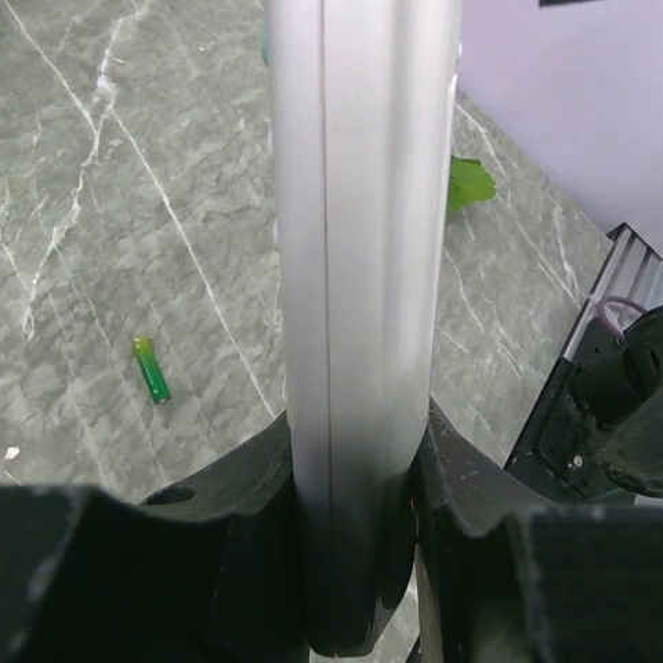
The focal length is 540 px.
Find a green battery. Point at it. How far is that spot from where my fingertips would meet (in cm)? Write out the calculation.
Where the fingertips would meet: pixel (373, 399), depth ≈ 14.9 cm
Green battery: pixel (142, 348), depth ≈ 33.1 cm
Ahead = object depth − fingertip depth = 33.1 − 14.9 = 18.2 cm
Right of the fingertips ≈ -14.9 cm
Down from the fingertips ≈ -0.9 cm
Straight-line distance = √(ahead² + right² + down²) = √(18.2² + (-14.9)² + (-0.9)²) = 23.5 cm
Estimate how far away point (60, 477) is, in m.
0.290
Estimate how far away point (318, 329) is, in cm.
6.7
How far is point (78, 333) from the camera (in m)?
0.325
